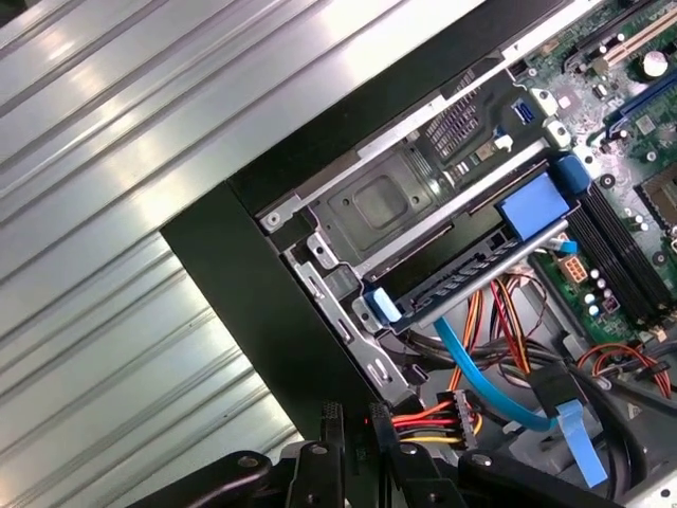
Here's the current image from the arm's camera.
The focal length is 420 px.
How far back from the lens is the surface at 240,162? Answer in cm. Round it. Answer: 35 centimetres
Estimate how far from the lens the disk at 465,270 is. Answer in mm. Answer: 194 millimetres
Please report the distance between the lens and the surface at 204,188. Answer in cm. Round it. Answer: 35 centimetres
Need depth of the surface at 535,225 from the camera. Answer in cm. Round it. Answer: 19 centimetres
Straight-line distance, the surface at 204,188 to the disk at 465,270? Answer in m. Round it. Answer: 0.24 metres
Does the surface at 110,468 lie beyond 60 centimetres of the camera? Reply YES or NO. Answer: NO
